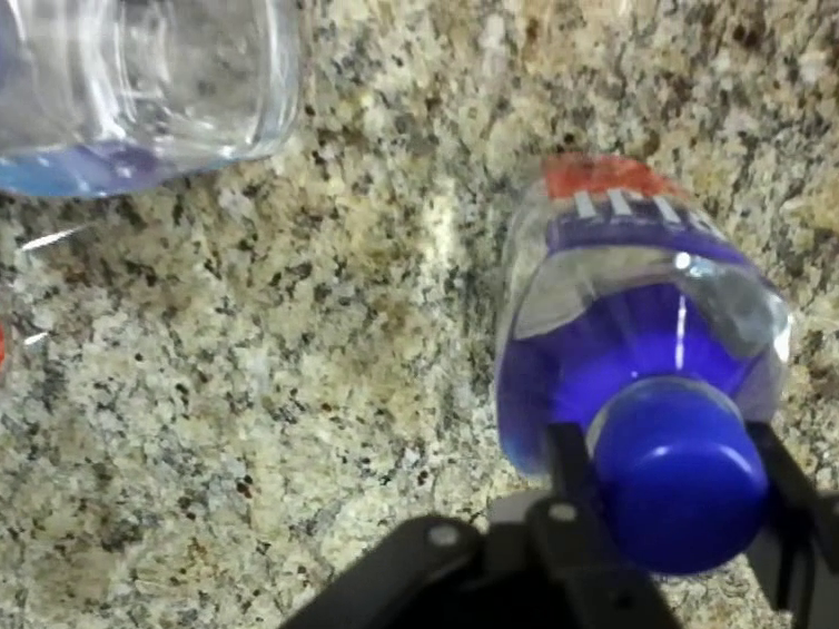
Question: distance from camera to the bottle at (642, 324), in inches?
Answer: 6.5 in

Question: Could a parallel gripper set to 0.6 in close around the blue cap at (682, 477)? Reply YES or NO.
Answer: NO

Question: What's the as-the-crow-flies distance from the blue cap at (682, 477) to the bottle at (642, 324), in inches?
Answer: 1.6 in

Question: Need depth of the blue cap at (682, 477) from the camera. Measure in inches.
Answer: 5.3 in

